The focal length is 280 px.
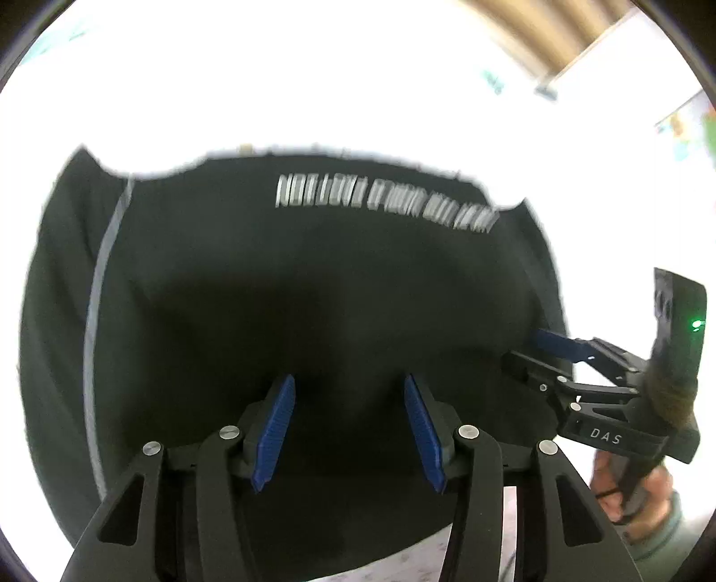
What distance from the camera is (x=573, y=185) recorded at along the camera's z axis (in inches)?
17.26

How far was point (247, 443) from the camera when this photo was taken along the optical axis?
0.071 m

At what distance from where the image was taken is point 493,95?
0.454 meters
